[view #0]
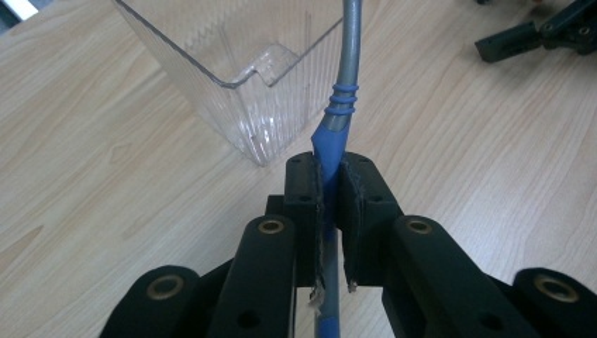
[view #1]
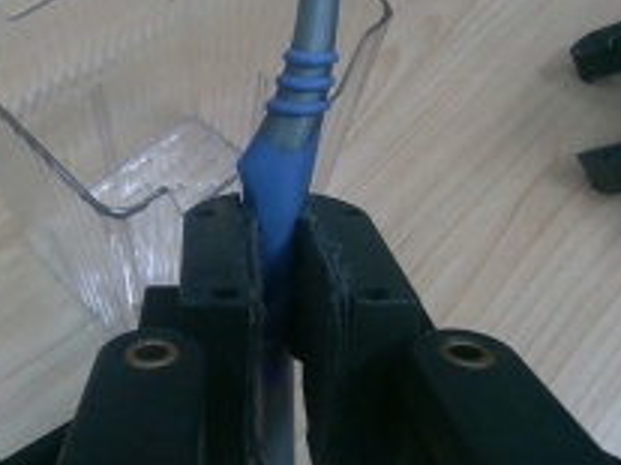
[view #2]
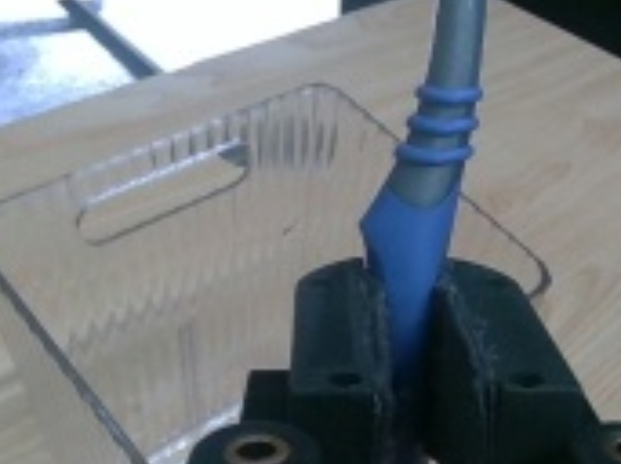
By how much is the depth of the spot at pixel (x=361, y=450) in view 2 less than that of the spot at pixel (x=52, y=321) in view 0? 11.9 cm.
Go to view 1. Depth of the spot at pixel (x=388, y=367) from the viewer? 8.2 cm.
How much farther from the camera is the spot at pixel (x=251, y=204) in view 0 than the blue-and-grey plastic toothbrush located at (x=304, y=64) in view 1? 12.5 cm.
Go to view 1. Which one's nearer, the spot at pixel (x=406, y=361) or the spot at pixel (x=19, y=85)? The spot at pixel (x=406, y=361).
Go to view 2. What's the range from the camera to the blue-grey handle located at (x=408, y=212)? 10.0 cm.
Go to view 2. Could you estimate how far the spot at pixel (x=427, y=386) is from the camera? 10.3 cm.
